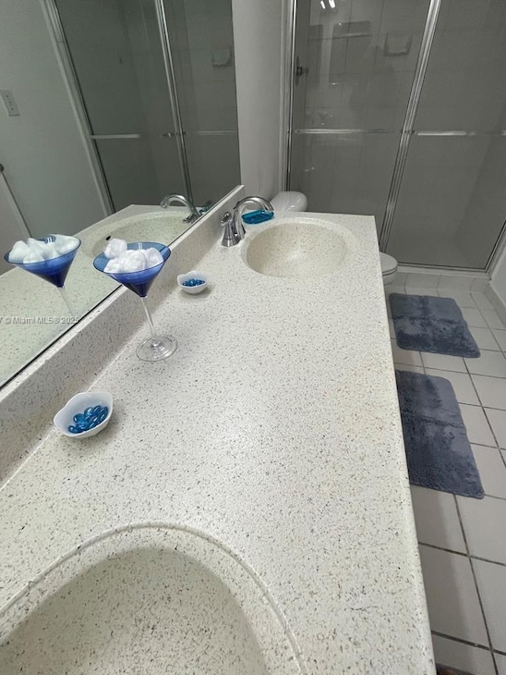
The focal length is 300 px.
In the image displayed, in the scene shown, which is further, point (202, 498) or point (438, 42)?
point (438, 42)

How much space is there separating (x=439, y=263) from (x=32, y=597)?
2.88 m

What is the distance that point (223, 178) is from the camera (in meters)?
1.23

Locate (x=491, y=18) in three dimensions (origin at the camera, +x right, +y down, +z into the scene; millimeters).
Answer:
(1401, -1869, 1671)

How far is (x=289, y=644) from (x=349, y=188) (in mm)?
2657

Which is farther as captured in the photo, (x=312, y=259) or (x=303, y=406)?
(x=312, y=259)

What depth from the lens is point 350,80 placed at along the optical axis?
6.54ft

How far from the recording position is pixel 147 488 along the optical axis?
0.45m

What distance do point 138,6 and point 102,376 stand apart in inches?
35.7

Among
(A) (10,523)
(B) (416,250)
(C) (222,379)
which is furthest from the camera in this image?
(B) (416,250)

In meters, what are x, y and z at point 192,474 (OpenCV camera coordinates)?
(-0.09, 0.20, 0.46)

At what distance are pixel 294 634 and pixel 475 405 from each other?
158cm

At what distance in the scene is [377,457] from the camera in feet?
1.53

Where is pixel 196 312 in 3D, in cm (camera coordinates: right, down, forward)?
(-14, -7, 78)

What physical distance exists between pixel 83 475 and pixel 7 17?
72 centimetres

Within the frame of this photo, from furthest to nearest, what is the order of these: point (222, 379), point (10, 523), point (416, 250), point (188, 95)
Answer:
point (416, 250)
point (188, 95)
point (222, 379)
point (10, 523)

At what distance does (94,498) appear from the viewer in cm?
44

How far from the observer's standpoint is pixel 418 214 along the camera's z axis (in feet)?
7.70

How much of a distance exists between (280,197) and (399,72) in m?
1.15

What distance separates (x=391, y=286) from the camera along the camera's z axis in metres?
2.46

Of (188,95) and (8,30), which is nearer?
(8,30)

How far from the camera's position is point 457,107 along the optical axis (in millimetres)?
1908

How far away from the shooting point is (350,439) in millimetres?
492
